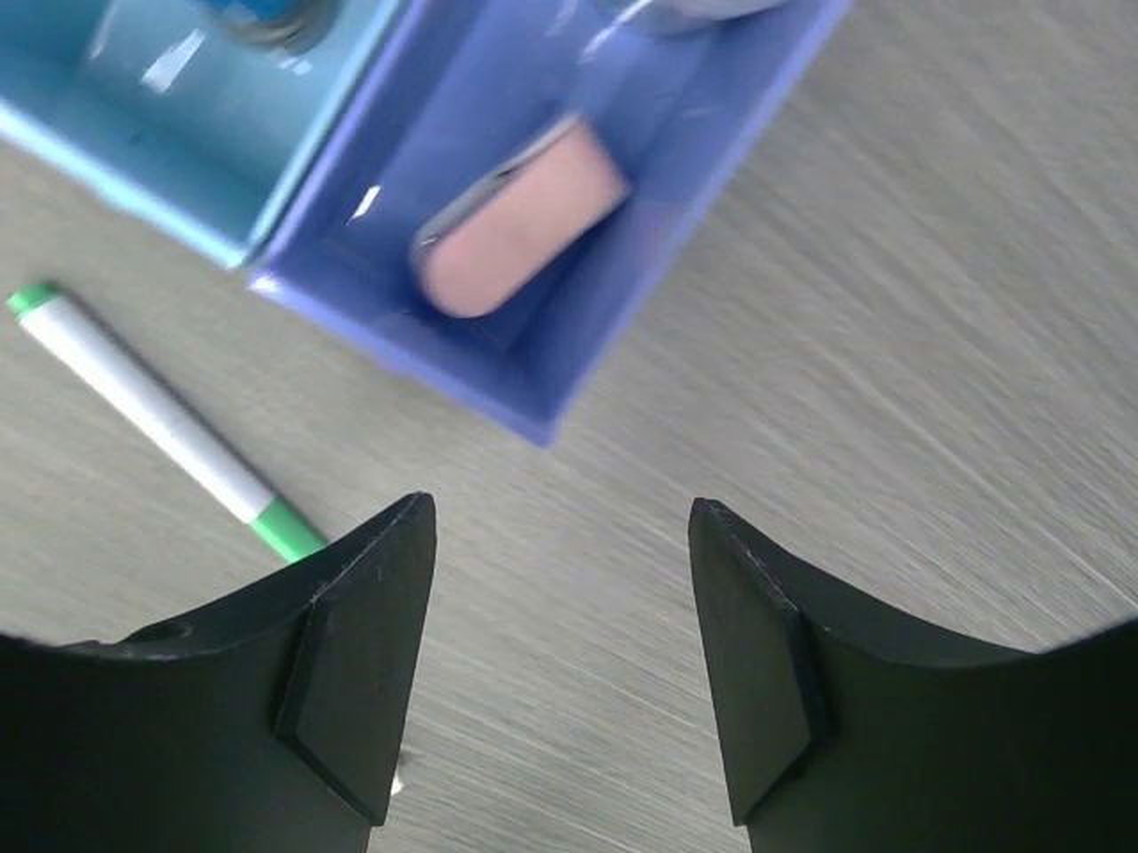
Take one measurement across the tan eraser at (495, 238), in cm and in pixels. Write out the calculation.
True size: about 6.1 cm
Edges: (428, 293), (603, 151)
Size in pixels = sqrt((603 - 428)^2 + (293 - 151)^2) = 225 px
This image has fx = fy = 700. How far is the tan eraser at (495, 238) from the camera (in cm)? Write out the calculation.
Distance from the camera = focal length * true size / size in pixels = 700 * 6.1 / 225 = 19.0 cm
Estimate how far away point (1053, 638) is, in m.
0.319
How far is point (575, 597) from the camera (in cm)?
26.9
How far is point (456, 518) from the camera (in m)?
0.250
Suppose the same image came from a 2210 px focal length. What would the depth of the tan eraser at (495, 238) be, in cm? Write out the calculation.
Distance from the camera = focal length * true size / size in pixels = 2210 * 6.1 / 225 = 59.9 cm
